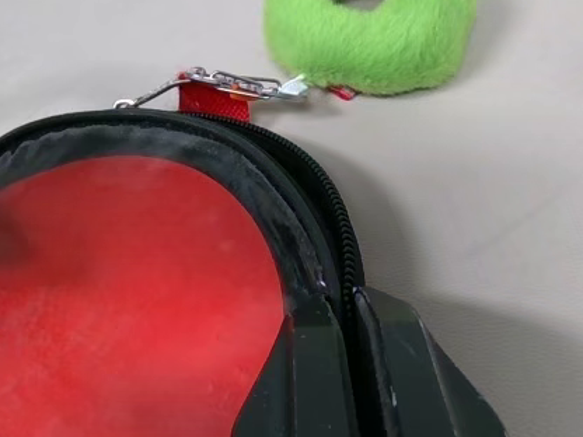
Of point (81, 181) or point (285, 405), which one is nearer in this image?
point (285, 405)

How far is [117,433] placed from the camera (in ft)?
0.332

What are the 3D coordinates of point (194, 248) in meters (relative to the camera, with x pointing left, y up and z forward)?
(0.021, -0.006, 0.117)

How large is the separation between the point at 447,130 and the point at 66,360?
0.106 m

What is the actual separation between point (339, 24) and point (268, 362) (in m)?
0.103

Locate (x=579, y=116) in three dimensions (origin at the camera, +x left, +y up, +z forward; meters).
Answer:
(-0.070, 0.025, 0.135)

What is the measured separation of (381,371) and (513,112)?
0.314 ft

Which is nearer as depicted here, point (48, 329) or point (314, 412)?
point (314, 412)

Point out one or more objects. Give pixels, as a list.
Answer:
- small green ring [377,4]

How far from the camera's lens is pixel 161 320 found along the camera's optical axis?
111mm

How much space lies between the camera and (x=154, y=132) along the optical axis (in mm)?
137

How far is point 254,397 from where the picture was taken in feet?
0.224

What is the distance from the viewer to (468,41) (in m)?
0.158

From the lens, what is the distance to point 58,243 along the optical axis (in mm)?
132

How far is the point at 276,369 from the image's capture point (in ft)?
0.235

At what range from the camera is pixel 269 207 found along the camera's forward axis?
0.112 m

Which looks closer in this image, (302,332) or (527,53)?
(302,332)

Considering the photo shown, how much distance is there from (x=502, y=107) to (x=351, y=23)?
0.145ft
